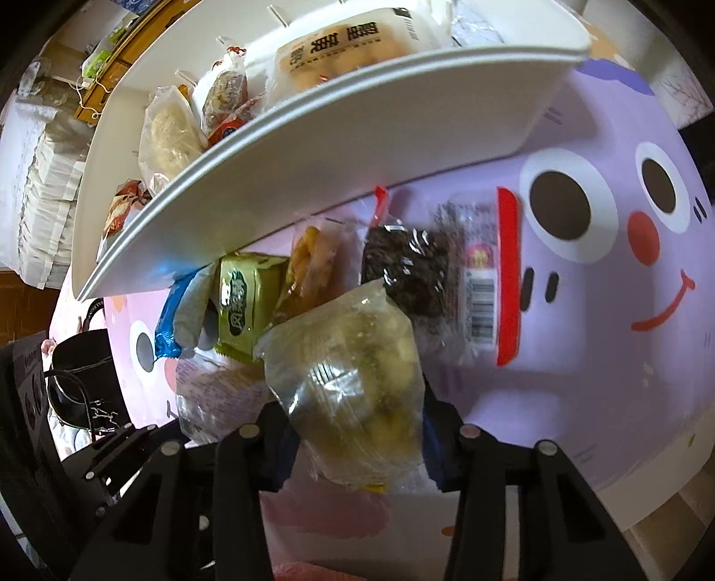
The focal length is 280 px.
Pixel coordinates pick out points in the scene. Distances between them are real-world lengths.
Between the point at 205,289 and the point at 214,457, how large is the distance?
11.9cm

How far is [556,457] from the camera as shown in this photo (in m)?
0.056

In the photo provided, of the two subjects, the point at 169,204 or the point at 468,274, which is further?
the point at 468,274

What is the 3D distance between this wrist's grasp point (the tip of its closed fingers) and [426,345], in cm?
3.7

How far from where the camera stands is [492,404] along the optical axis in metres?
0.121

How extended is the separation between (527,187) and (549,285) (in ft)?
0.168

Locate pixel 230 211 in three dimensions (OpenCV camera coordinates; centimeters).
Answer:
(-5.6, -4.2, 10.5)

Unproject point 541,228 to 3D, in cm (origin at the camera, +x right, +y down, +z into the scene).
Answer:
(9.1, -4.0, 11.0)

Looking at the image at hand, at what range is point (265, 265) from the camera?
0.448 ft

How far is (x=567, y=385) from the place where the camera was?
0.355ft

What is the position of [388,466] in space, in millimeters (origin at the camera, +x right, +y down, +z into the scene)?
(11, 58, 88)

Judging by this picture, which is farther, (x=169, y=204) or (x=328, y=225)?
(x=328, y=225)

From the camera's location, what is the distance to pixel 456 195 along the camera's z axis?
123 millimetres

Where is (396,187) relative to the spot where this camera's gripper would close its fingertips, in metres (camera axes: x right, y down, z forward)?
(0.018, -0.099, 0.002)

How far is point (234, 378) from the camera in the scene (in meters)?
0.136

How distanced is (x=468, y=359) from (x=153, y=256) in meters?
0.171

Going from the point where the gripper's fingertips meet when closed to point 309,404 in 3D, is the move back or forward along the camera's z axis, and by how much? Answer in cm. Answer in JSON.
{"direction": "back", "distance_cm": 5.0}

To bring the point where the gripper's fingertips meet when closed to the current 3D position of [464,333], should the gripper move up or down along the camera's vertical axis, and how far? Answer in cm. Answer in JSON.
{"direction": "up", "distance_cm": 2.4}

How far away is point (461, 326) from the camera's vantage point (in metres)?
0.125

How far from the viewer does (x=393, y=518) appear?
0.140 metres

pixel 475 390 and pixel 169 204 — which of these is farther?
pixel 475 390

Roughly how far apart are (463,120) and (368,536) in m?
0.244

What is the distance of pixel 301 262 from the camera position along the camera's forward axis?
0.417 ft

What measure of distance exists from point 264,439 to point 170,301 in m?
0.131

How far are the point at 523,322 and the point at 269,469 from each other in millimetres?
123
